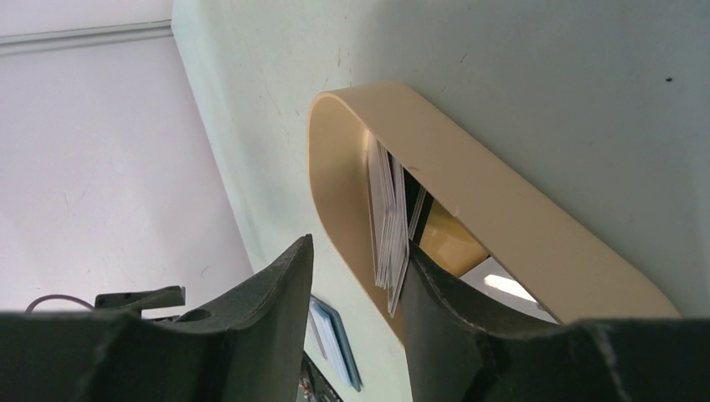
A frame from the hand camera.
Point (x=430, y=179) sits 0.126 m from the camera.
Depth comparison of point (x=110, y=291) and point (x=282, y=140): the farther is point (x=110, y=291).
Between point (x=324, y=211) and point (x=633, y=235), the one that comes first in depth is point (x=633, y=235).
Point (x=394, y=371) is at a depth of 0.328 m.
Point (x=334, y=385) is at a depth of 0.572 m.
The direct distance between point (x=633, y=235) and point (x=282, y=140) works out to 0.331 m.
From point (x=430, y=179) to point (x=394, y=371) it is 0.259 m.
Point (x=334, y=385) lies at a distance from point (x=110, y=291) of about 0.640 m.
